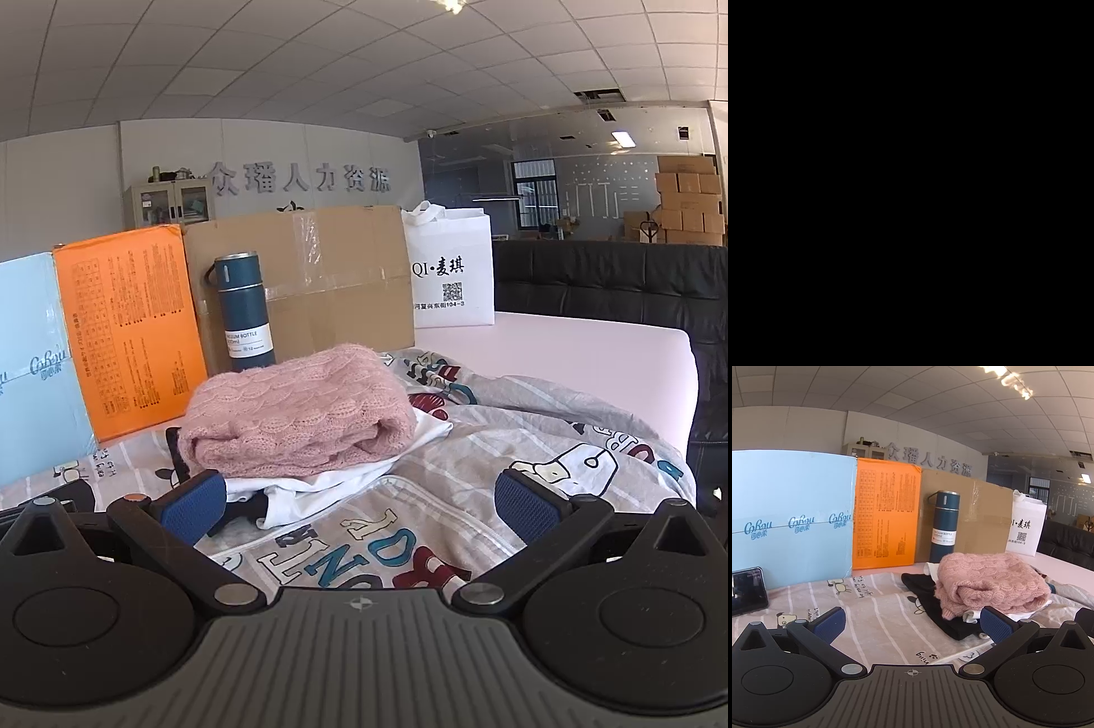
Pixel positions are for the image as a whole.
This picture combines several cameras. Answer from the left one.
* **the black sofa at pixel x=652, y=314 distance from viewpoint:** 137.3 centimeters.
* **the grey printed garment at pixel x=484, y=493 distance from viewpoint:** 29.6 centimeters.
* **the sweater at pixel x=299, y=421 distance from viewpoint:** 31.5 centimeters.
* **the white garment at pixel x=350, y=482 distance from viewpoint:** 35.1 centimeters.
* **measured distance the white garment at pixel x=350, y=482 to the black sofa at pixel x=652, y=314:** 161.1 centimeters.
